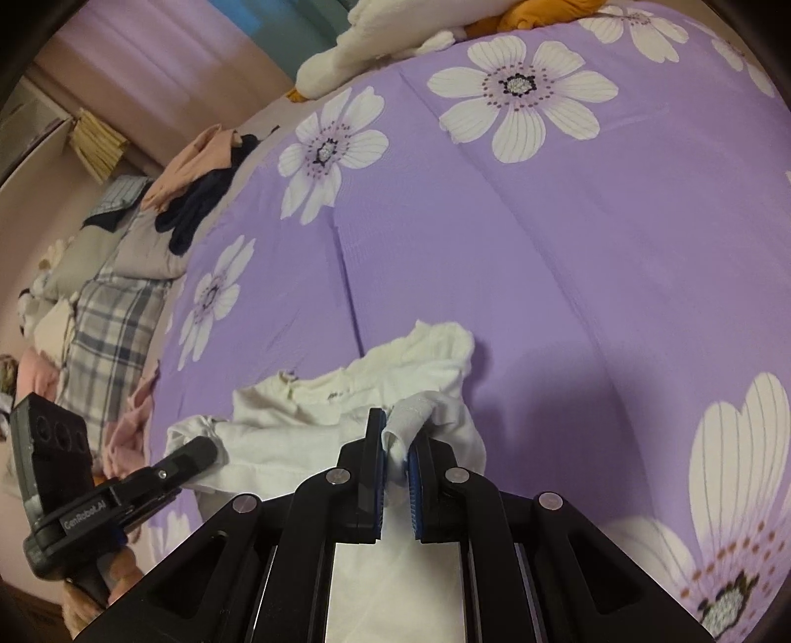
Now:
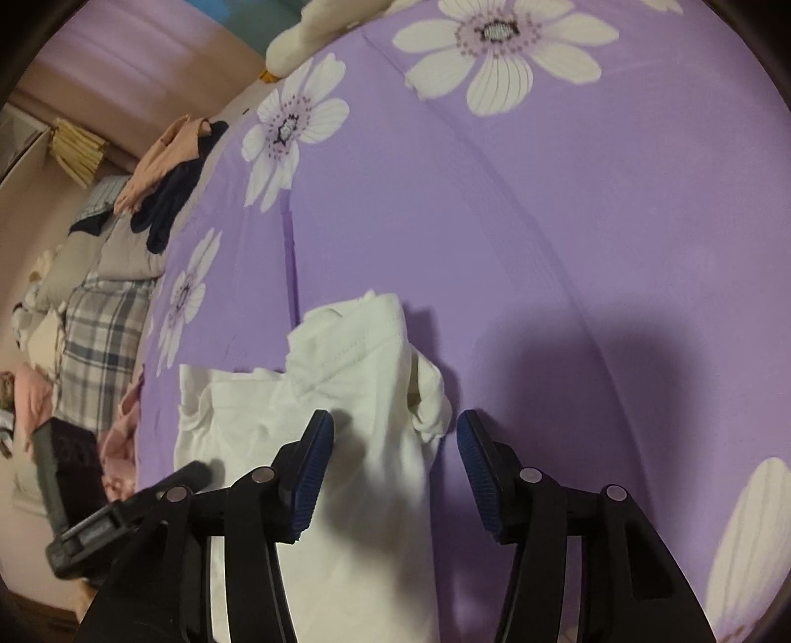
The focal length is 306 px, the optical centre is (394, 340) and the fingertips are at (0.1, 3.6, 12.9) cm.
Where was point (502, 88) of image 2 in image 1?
[521, 139]
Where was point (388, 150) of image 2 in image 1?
[426, 183]
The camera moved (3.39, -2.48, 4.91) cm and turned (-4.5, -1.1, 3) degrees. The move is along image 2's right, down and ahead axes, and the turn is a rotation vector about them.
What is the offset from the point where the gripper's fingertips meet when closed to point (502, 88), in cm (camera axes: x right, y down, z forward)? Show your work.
Same point in image 1: (521, 139)
Lens distortion: too large to triangulate
Depth by eye ≈ 16.6 cm
Right of the camera ≈ 8.3 cm
Down from the camera ≈ -19.5 cm
From the fingertips = (right, down, depth) - fingertips = (8.3, -19.5, 16.6) - (0.1, 3.6, 12.9) = (8.2, -23.1, 3.7) cm
Would the fingertips close on that exact spot? no
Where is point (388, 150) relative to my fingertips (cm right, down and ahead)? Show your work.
Same point in image 1: (426, 183)
Lens distortion: too large to triangulate
Depth by eye ≈ 21.4 cm
Right of the camera ≈ -0.5 cm
Down from the camera ≈ -15.4 cm
From the fingertips = (right, down, depth) - fingertips = (-0.5, -15.4, 21.4) - (0.1, 3.6, 12.9) = (-0.6, -19.0, 8.5) cm
Would the fingertips close on that exact spot? no
